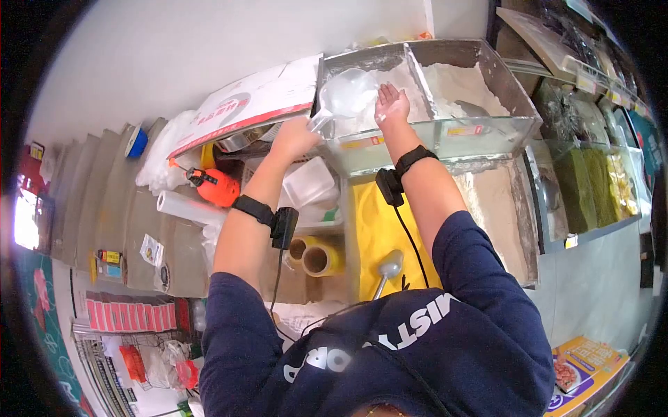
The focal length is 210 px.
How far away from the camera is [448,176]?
11.19 inches

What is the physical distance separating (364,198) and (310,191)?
0.733ft

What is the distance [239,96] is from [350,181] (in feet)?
1.74

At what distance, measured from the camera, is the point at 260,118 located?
506 millimetres

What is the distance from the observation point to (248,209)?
28.6 cm

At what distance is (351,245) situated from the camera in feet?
2.11

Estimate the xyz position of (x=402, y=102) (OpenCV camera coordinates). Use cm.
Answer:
(11.6, -22.9, 36.7)

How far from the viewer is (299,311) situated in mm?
1219

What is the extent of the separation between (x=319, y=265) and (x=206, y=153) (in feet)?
2.06

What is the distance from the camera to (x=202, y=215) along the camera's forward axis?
0.80 metres

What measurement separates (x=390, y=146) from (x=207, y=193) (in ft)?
2.48

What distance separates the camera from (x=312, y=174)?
2.616ft

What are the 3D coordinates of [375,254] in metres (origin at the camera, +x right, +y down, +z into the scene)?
(0.100, 0.112, 0.660)

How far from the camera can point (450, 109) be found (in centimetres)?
54.3

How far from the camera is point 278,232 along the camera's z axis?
0.33m

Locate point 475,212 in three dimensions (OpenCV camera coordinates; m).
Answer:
(0.452, -0.021, 0.628)

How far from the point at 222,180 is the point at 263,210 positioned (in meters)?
0.65
